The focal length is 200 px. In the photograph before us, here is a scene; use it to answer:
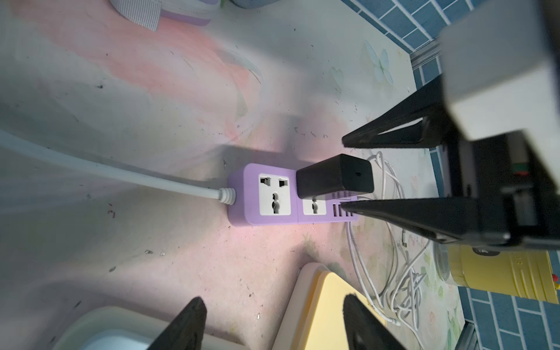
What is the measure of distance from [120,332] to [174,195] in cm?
8.4

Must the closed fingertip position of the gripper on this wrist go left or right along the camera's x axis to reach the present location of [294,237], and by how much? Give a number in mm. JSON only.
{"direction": "right", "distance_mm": 22}

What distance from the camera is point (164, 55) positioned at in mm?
159

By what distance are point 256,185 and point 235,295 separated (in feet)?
0.294

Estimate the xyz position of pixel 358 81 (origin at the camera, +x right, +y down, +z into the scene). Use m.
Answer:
(0.154, -0.179, 0.354)

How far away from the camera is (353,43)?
1.184 ft

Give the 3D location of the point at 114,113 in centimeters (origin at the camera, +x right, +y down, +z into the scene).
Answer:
(-10.9, -4.8, 13.5)

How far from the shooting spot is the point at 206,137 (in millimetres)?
171

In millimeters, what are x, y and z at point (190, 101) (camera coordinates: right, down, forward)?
(-71, -68, 167)

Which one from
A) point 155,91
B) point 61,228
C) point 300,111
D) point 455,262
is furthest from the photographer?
point 455,262

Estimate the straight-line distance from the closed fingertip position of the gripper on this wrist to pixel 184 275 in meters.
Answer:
0.085

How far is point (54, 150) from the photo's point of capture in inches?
4.55

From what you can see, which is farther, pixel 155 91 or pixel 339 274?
pixel 339 274

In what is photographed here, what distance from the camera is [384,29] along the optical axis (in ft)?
1.487

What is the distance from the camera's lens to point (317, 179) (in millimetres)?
168

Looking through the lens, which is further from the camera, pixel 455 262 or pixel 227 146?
pixel 455 262

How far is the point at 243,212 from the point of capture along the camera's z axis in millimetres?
152

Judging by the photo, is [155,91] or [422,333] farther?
[422,333]

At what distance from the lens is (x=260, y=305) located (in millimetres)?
180

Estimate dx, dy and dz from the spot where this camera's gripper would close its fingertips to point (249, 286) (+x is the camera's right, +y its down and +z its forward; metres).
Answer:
(-0.021, 0.033, 0.081)

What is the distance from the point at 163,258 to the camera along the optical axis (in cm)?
14.0

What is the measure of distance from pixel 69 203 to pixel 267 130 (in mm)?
162

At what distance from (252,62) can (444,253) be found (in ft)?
1.753

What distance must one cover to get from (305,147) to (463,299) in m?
0.668

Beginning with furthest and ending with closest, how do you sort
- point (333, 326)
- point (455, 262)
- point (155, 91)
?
point (455, 262) → point (333, 326) → point (155, 91)

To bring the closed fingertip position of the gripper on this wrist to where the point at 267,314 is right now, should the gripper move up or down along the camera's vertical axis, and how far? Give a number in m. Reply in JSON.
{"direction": "down", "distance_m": 0.061}

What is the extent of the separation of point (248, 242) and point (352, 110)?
269mm
